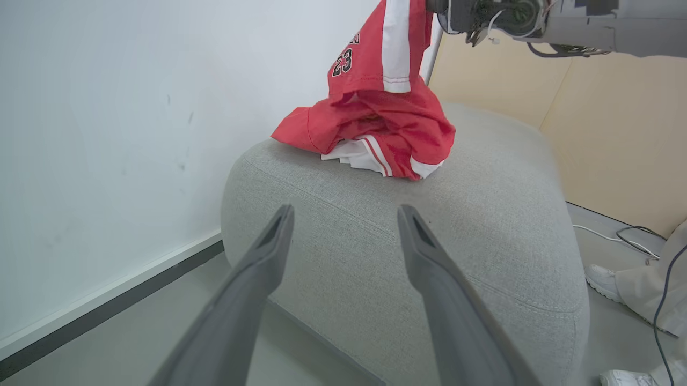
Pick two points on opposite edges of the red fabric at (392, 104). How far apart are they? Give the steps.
Physical size: about 19.8 cm
Edges: (337, 59), (449, 152)
Size in the image = sqrt((449 - 337)^2 + (152 - 59)^2) = 146 px
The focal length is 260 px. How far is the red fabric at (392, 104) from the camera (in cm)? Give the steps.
Distance from the camera = focal length * physical size / size in the image = 260 * 19.8 / 146 = 35.3 cm
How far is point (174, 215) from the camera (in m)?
0.518
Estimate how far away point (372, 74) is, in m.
0.309
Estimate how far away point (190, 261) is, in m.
0.576
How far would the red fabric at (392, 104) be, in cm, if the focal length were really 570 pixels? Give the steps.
Distance from the camera = focal length * physical size / size in the image = 570 * 19.8 / 146 = 77.3 cm
